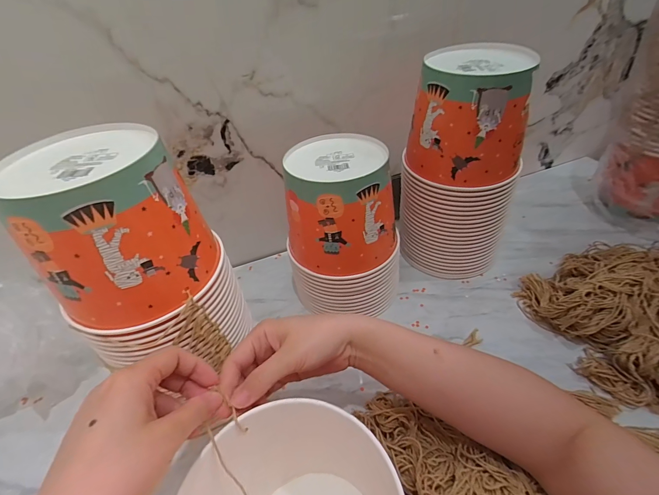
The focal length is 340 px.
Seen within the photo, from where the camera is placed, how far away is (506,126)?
1.302ft

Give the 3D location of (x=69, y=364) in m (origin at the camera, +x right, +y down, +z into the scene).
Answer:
(-0.348, 0.157, 0.454)

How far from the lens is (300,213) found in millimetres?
409

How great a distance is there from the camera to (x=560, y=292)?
18.36 inches

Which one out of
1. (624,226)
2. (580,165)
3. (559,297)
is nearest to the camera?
(559,297)

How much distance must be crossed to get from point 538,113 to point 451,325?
49.0cm

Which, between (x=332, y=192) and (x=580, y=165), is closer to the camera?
(x=332, y=192)

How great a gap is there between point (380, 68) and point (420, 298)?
35.2 cm

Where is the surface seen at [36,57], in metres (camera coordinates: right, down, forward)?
(-0.324, -0.210, 0.374)

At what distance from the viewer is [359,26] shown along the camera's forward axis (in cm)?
46.4

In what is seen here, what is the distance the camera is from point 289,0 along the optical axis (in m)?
0.42

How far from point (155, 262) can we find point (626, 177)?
700 mm

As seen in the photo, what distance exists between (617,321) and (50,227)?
0.59 meters

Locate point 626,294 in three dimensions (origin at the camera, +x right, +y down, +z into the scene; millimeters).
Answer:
(361, 58, 413)

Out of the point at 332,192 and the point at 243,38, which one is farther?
the point at 243,38

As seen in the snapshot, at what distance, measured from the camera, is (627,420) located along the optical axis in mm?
364

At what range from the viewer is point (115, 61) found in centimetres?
39.7

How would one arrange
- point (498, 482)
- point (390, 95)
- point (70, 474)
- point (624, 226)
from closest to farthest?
1. point (70, 474)
2. point (498, 482)
3. point (390, 95)
4. point (624, 226)

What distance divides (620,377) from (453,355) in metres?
0.23

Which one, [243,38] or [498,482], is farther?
[243,38]

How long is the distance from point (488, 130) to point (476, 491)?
373 mm

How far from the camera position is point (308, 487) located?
13.63 inches

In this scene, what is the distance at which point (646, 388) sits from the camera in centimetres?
37.3
